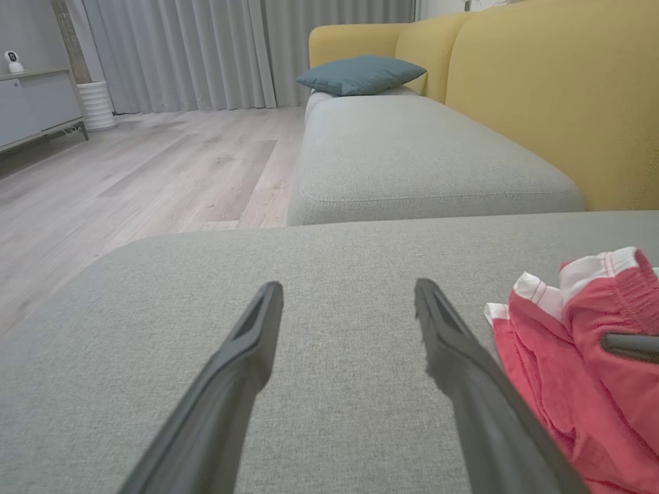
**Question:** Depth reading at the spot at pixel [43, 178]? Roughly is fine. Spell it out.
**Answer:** One hundred eighty-eight centimetres.

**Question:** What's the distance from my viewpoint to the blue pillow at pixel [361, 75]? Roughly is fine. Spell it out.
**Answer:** One hundred fifty-five centimetres.

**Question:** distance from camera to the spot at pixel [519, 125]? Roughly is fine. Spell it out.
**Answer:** Eighty-eight centimetres.

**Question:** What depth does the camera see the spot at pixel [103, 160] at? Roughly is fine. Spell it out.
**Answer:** Two hundred twelve centimetres.

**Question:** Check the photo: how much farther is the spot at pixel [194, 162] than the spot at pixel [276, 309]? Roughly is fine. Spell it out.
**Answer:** One hundred ninety centimetres.

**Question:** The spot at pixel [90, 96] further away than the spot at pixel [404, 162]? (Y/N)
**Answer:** Y.

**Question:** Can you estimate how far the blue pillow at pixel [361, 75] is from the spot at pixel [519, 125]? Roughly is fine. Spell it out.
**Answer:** Eighty-nine centimetres.

